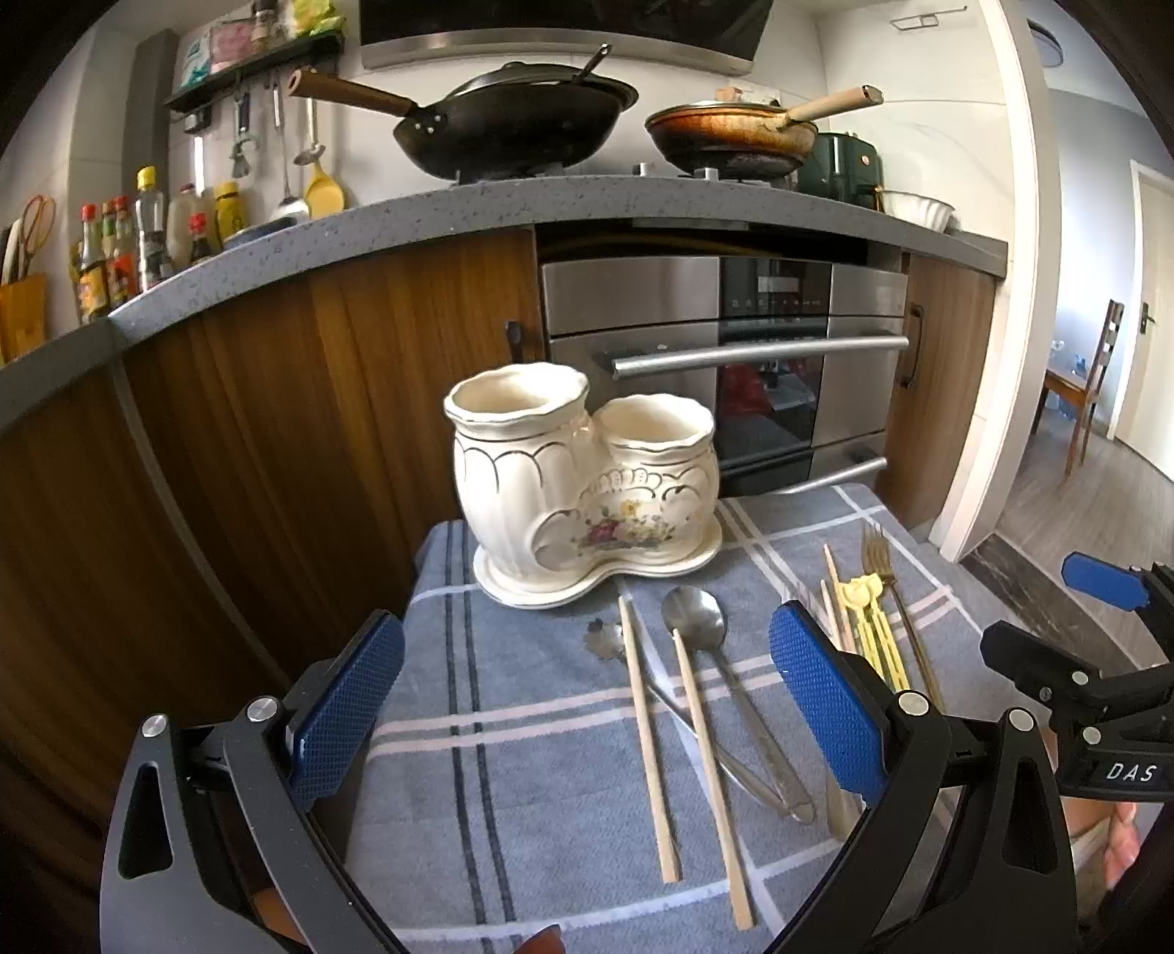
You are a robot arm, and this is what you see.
the cream ceramic double-pot utensil holder how wide
Report lengths in centimeters. Answer: 16.4 centimeters.
Checking: how far is the cream ceramic double-pot utensil holder from my camera right now in centimeters? Answer: 25.6 centimeters.
which one is more distant the blue plaid cloth or the gold fork Answer: The gold fork.
Can you tell how far the steel spoon is from the camera in centimeters? Answer: 28.3 centimeters.
